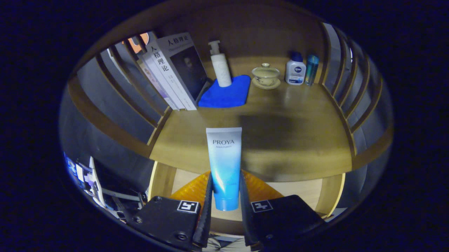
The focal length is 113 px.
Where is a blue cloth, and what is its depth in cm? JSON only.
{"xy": [228, 93], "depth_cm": 31.6}
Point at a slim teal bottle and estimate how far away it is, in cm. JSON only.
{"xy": [311, 69], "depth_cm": 23.2}
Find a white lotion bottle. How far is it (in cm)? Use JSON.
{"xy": [295, 70], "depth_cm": 24.7}
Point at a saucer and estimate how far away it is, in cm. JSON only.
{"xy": [266, 87], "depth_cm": 30.0}
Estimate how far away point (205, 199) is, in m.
0.079
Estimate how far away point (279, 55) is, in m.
0.247
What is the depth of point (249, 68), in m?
0.319
